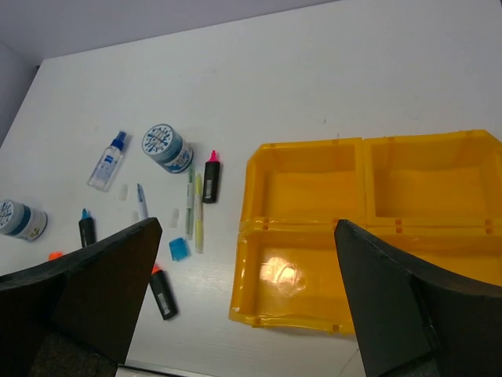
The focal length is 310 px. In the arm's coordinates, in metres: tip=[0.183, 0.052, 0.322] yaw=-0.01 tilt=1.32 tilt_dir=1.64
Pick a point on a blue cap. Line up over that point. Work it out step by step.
Blue cap: at (178, 247)
Where the gripper would land: (324, 292)
Offset right in the picture: about -0.231 m
Offset up in the picture: about 0.077 m
Picture right, in the arm's axes = (cos(yaw), sin(yaw)) = (cos(-0.01), sin(-0.01)) = (1.000, -0.010)
Picture up, in the arm's axes = (-sin(yaw), cos(yaw)) = (0.010, 1.000)
Move = offset right * picture right + offset up * picture up = -0.231 * (1.000, -0.010) + 0.077 * (0.010, 1.000) = (-0.230, 0.079) m
New position = tip + move = (0.183, 0.052) + (-0.230, 0.079) = (-0.047, 0.131) m
Distance to move = sqrt((-0.230)^2 + 0.079^2) = 0.243 m
Lined up already (within 0.02 m)? 0.243 >= 0.02, so no
